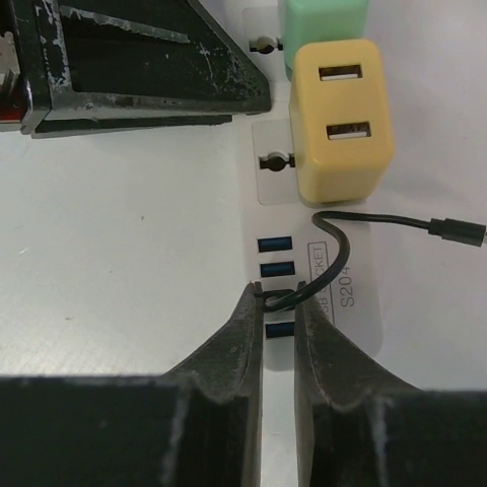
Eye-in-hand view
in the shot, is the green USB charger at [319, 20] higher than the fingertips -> yes
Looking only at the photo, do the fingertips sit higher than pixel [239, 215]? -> no
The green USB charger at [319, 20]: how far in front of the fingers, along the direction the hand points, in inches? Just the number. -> 2.2
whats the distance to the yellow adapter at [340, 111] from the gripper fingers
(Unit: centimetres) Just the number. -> 6.3
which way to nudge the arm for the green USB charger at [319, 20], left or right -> right
